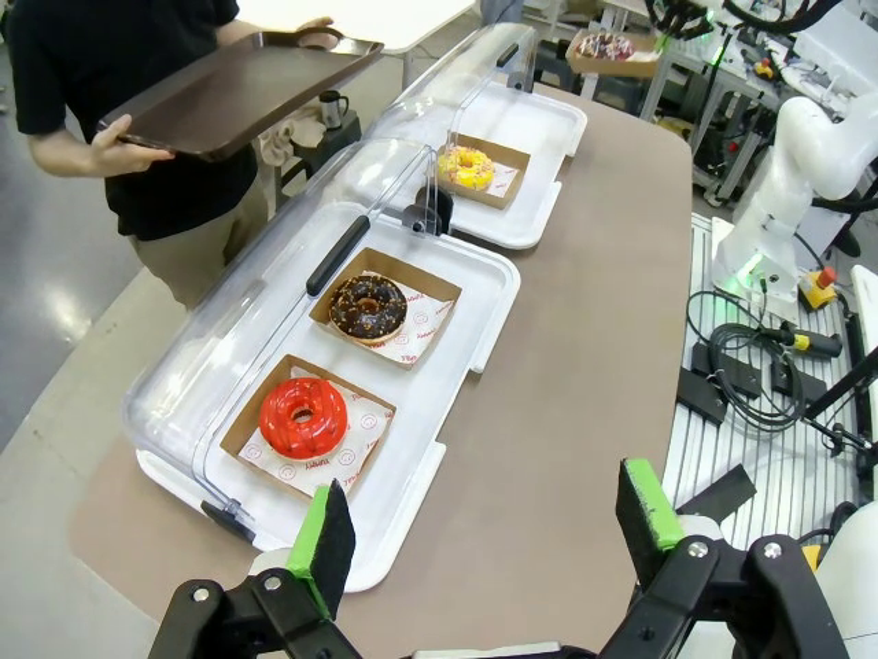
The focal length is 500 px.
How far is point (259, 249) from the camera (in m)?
0.44
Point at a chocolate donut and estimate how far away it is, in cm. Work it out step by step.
Location: (371, 305)
Endpoints: (336, 291), (401, 324)
Size in the image = sqrt((401 - 336)**2 + (324 - 291)**2) = 73 px
Real size ~ 9.1 cm
Distance from the camera = focal length * real size / size in the image = 500 * 9.1 / 73 = 62.3 cm
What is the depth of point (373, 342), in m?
0.57
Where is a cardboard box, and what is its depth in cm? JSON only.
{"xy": [501, 154], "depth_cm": 80.0}
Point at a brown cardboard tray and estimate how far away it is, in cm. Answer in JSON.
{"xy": [214, 106], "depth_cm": 53.3}
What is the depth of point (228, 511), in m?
0.40
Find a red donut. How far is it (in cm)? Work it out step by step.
Location: (303, 415)
Endpoints: (261, 418), (346, 418)
Size in the image = 346 - 261 = 85 px
Real size ~ 8.9 cm
Distance from the camera = focal length * real size / size in the image = 500 * 8.9 / 85 = 52.4 cm
